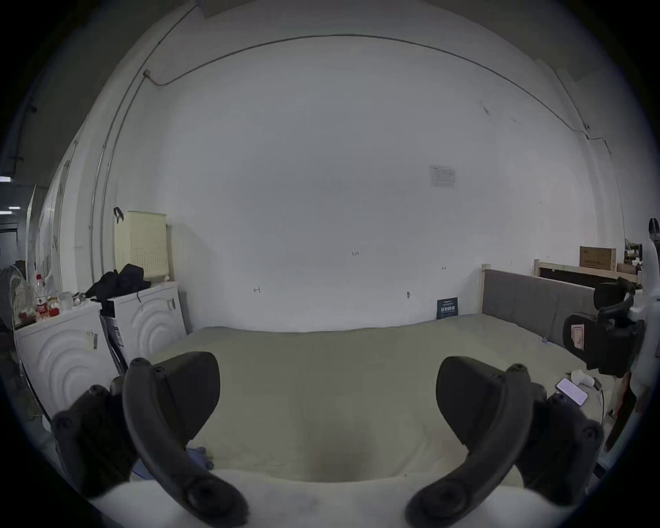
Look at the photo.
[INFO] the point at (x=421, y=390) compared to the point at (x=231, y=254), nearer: point at (x=421, y=390)
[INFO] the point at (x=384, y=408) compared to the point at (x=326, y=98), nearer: point at (x=384, y=408)
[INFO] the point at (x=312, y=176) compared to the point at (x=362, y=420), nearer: point at (x=362, y=420)
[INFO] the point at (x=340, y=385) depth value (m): 0.61
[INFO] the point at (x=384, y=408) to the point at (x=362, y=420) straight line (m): 0.08
